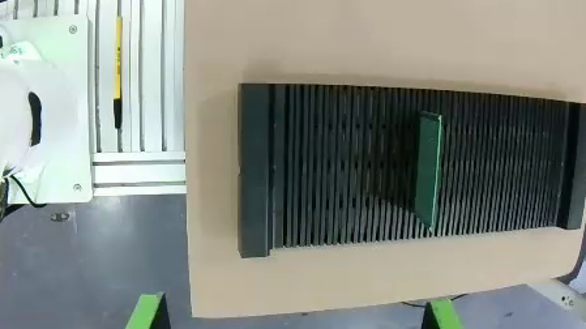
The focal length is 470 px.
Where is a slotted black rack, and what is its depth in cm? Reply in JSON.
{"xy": [326, 152], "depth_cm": 49.5}
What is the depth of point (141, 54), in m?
0.575
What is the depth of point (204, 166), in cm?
49.1
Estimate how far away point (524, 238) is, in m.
0.609
